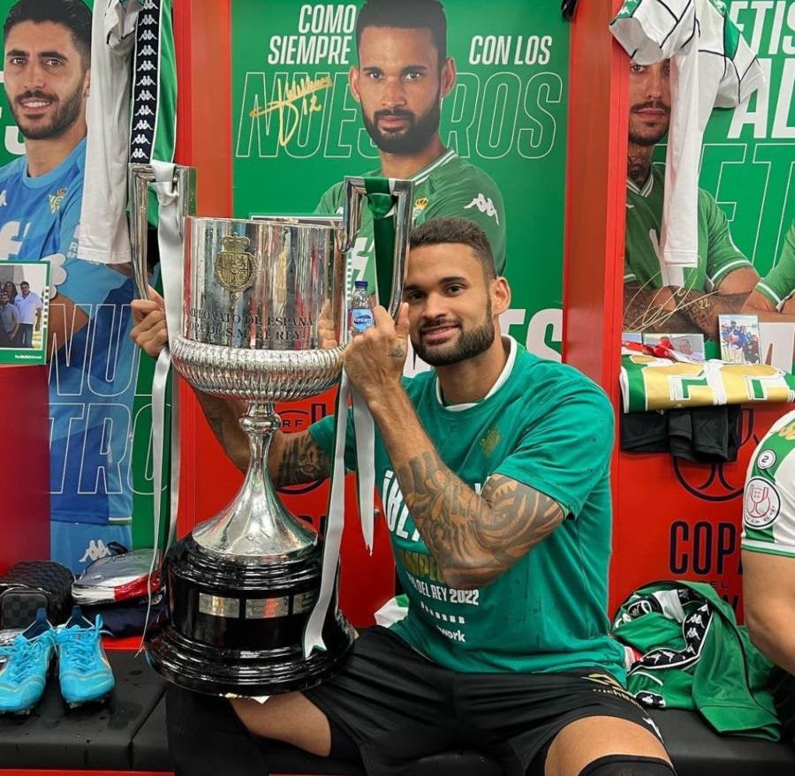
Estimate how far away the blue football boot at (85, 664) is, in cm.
163.5
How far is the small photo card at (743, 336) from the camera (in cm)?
235.4
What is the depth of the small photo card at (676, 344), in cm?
235.9
